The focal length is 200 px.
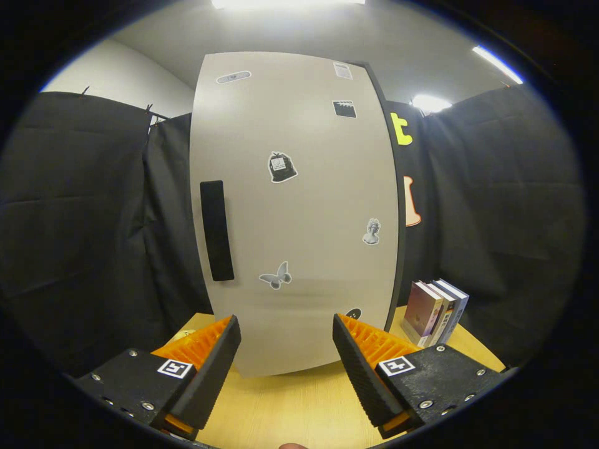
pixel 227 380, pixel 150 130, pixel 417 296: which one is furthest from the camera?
pixel 150 130

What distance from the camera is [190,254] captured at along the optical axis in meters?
0.837

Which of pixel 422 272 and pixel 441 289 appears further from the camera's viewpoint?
pixel 422 272

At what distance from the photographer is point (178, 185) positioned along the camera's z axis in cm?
84.3

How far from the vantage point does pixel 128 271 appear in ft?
2.245

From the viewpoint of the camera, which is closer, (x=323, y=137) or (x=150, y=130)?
(x=323, y=137)

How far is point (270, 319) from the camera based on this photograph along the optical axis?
28.8 centimetres

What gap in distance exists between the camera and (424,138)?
996 millimetres

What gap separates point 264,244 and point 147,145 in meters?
1.031

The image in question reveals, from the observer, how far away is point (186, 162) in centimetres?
83.7

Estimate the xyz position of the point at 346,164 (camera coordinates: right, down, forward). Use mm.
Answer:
(73, -107, 298)

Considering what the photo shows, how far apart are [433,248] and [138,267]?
1.571m

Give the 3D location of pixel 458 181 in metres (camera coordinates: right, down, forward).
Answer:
(0.868, -0.277, 0.841)

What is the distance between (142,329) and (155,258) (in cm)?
44.3

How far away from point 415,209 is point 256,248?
1009 mm

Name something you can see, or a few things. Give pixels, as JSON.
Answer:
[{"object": "light wooden tabletop", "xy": [289, 405]}, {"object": "dark vertical handle", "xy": [215, 230]}, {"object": "tall pale cabinet", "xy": [297, 212]}]

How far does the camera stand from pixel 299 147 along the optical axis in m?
0.275

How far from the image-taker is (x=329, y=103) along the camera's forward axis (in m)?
0.281
